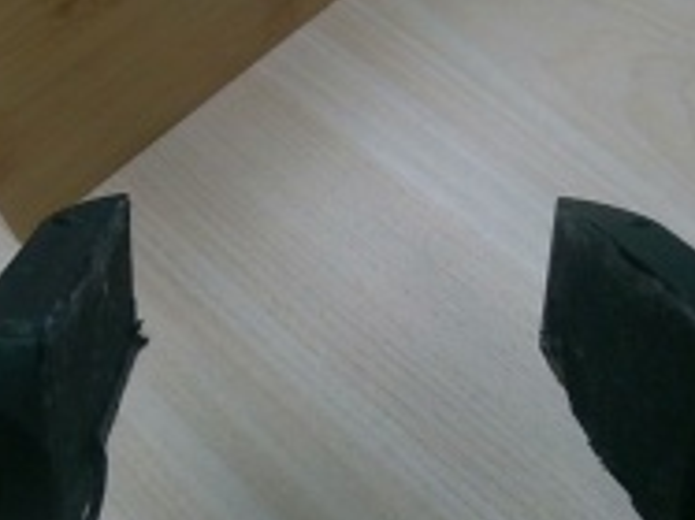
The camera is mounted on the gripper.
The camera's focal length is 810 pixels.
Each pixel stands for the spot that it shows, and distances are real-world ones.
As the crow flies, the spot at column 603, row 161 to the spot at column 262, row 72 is 8 centimetres.
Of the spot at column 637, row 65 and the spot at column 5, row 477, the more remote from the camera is the spot at column 637, row 65.
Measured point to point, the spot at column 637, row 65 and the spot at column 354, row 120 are 7 centimetres apart.
